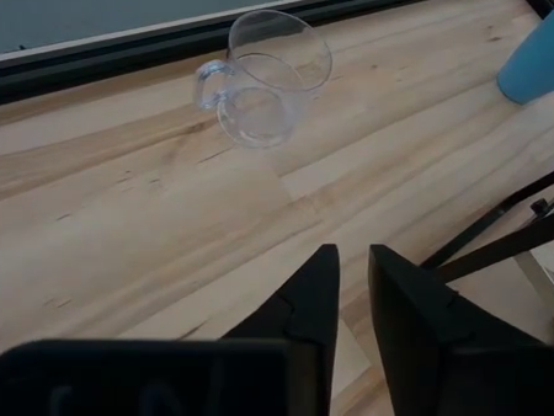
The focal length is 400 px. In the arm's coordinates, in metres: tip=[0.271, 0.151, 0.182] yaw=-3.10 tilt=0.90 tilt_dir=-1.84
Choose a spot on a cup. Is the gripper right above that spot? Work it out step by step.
Cup: pixel (552, 53)
Going straight down, the gripper lands at: (234, 353)
Gap right in the image ≈ 0.288 m
Gap up in the image ≈ 0.301 m
Image right, in the arm's axes = (cos(yaw), sin(yaw)) = (cos(-3.10), sin(-3.10)) = (-0.999, -0.042)
Image up, in the arm's axes = (-sin(yaw), cos(yaw)) = (0.042, -0.999)
Move = gap right · image right + gap up · image up = 0.288 · (-0.999, -0.042) + 0.301 · (0.042, -0.999) = (-0.275, -0.313) m
Target = tip + move = (0.271, 0.151) + (-0.275, -0.313) = (-0.004, -0.162) m
Distance to move = √((-0.275)² + (-0.313)²) = 0.417 m
Lined up (within 0.02 m)? 0.417 ≥ 0.02, so no
